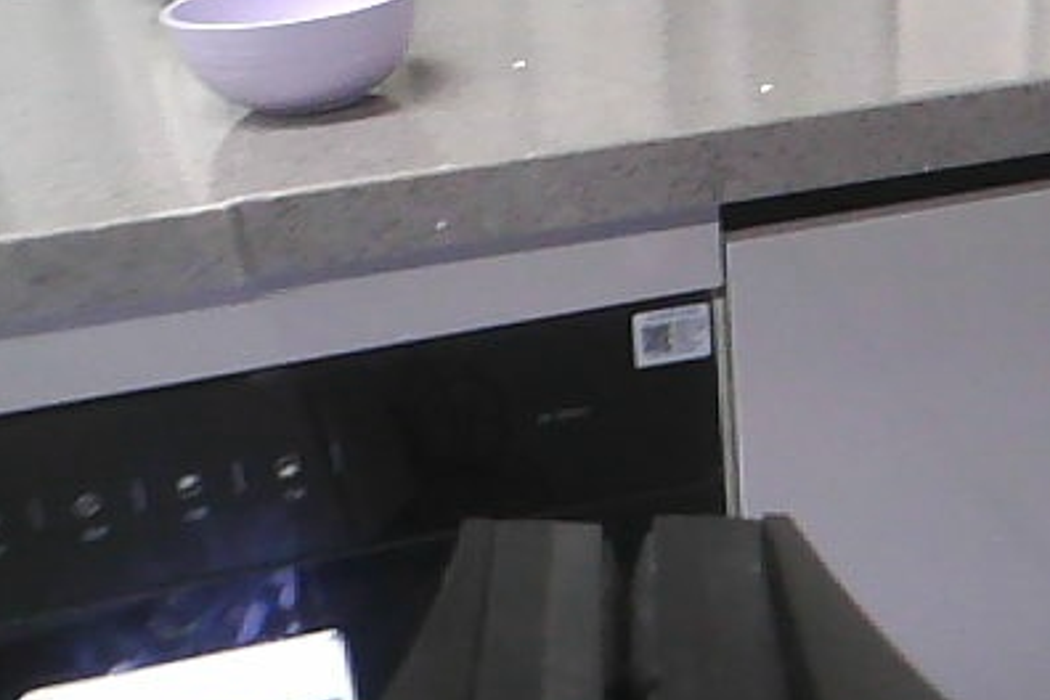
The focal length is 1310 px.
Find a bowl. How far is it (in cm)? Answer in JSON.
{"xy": [303, 41], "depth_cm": 66.1}
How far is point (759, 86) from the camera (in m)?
0.68
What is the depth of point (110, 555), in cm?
66.1
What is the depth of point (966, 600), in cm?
77.3
